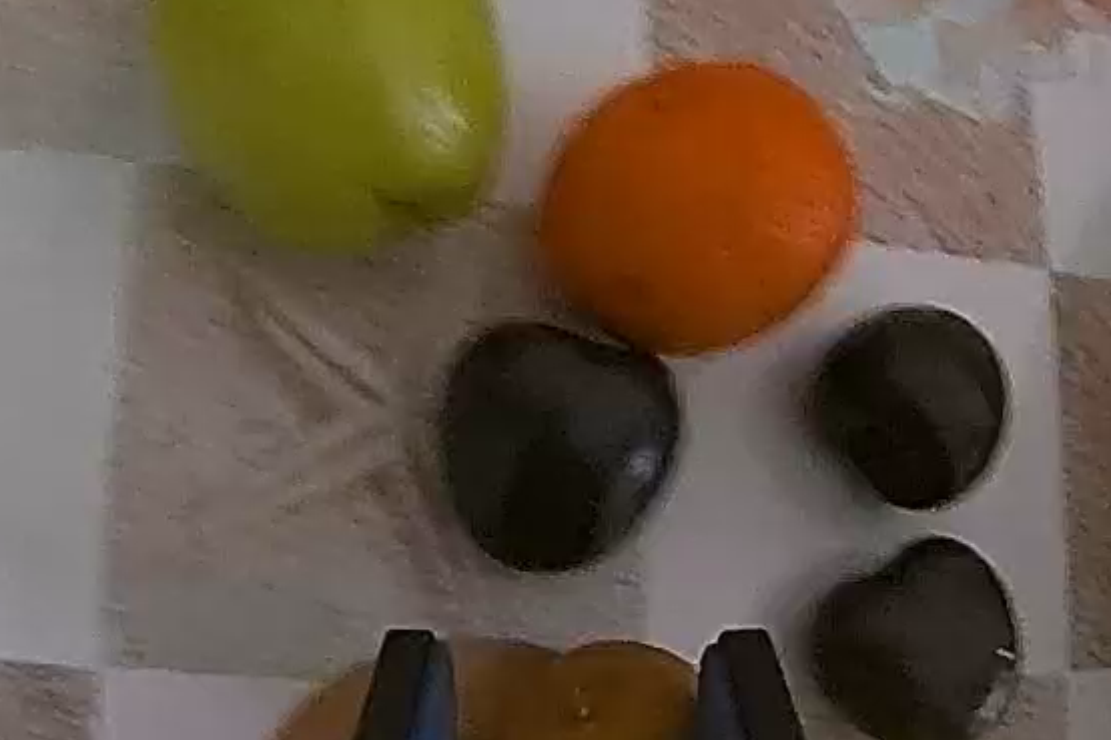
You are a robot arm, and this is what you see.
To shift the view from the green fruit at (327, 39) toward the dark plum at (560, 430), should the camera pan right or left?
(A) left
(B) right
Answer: (B) right
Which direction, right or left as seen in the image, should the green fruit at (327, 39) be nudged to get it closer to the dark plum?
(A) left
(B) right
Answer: (B) right
